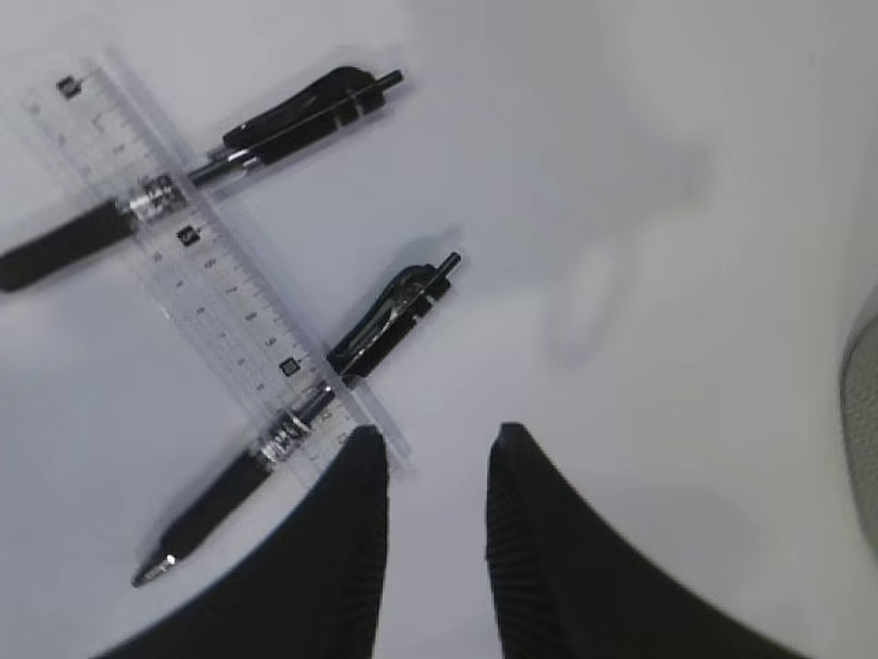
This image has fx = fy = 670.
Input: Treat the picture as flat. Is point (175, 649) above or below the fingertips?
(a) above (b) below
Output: b
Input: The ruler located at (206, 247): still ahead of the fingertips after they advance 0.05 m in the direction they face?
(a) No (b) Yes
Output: b
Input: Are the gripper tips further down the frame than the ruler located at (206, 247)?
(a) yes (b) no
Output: a
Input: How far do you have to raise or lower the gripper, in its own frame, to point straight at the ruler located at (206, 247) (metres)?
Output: Up 0.006 m
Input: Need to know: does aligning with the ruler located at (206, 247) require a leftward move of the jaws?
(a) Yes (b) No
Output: a
